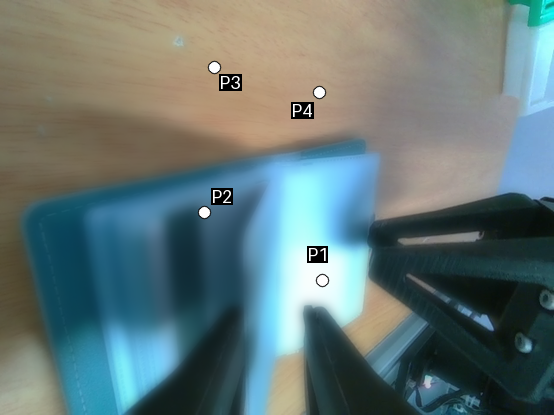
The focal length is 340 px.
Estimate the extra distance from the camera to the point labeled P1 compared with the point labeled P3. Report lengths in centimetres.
6.7 cm, approximately.
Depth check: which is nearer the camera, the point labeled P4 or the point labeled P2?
It looks like the point labeled P2 is nearer.
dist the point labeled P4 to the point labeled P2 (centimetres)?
8.0 cm or so.
